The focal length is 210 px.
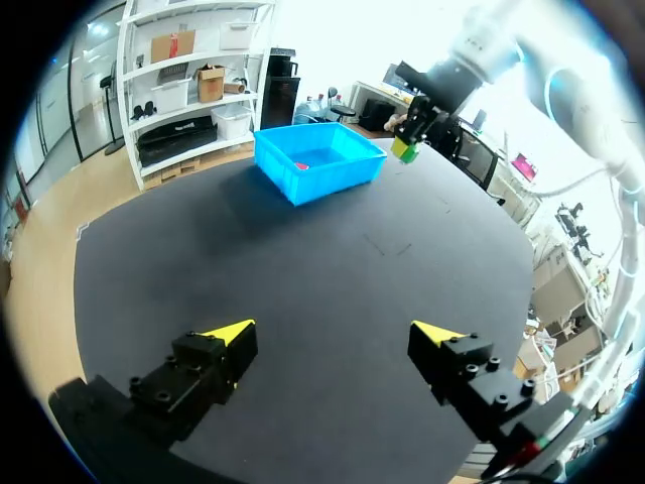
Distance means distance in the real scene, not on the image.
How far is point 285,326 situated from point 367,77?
121.69 inches

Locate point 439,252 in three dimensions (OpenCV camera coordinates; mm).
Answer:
(201, 11, 360)

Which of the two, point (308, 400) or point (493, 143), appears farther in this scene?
point (493, 143)

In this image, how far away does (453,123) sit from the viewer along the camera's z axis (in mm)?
1397

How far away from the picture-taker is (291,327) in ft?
0.74

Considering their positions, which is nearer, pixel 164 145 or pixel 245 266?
pixel 245 266

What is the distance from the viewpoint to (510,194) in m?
1.69

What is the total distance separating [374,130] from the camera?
8.581 ft

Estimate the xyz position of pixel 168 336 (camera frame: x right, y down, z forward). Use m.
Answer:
(-0.186, 0.102, 0.173)

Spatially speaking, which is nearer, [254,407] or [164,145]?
[254,407]

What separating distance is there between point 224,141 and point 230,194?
5.111 ft

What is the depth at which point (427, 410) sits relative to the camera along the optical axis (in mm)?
183

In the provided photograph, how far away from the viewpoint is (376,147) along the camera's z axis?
0.41 meters

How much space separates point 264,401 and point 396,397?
0.481 feet

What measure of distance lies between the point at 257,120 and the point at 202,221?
1683 mm

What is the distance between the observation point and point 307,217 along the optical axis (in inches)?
13.16

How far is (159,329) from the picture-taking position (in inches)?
6.79

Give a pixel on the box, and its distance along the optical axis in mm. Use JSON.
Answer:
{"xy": [333, 180], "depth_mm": 357}
